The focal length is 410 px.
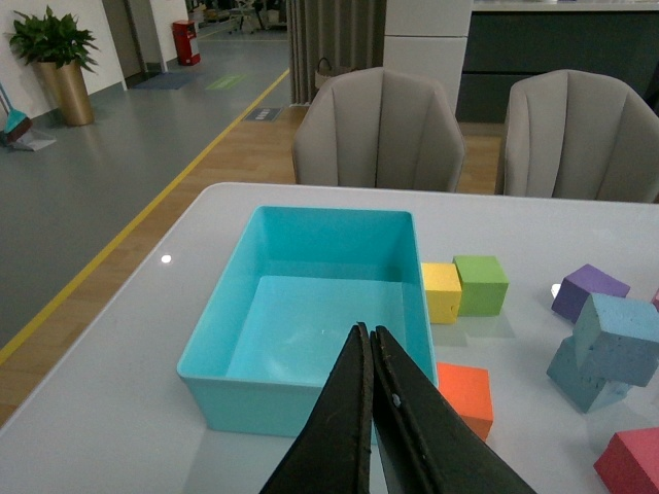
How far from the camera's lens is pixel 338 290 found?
0.622 metres

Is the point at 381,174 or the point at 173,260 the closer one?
the point at 173,260

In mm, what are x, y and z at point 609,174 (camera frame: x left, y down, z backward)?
(-690, -193, -1003)

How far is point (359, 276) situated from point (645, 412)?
385 mm

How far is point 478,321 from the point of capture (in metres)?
0.562

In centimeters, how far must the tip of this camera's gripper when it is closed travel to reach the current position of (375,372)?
2.0

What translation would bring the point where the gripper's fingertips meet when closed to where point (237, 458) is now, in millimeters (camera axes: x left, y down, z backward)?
(100, 184, -306)

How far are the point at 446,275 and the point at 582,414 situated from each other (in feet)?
0.706

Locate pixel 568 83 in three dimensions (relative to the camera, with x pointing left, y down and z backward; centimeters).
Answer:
(-57.5, -40.5, -97.5)

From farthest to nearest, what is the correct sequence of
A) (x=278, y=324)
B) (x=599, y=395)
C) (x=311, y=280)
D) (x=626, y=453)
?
(x=311, y=280)
(x=278, y=324)
(x=599, y=395)
(x=626, y=453)

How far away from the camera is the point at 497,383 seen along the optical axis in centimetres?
47.9

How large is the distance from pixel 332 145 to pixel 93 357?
0.674m

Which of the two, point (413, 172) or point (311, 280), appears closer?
point (311, 280)

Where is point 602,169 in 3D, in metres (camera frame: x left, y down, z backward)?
(-0.679, -0.207, -1.008)

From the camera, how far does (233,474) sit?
0.395m

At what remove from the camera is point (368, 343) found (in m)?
0.089

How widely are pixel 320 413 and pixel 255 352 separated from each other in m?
0.473

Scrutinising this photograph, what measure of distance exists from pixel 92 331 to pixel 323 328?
319mm

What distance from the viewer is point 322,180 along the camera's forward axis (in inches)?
39.77

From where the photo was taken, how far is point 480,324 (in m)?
0.559

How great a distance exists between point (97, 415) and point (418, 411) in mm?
495

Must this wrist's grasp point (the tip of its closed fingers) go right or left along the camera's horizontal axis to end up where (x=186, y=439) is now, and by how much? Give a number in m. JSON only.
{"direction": "left", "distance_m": 0.157}

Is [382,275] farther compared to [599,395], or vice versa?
[382,275]

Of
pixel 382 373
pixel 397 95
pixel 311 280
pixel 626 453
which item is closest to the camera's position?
pixel 382 373

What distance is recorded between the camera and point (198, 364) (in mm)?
412

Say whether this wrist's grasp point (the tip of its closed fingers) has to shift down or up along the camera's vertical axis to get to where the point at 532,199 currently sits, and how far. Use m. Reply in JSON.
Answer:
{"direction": "up", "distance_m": 0.140}

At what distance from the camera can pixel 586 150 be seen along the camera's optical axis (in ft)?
3.253
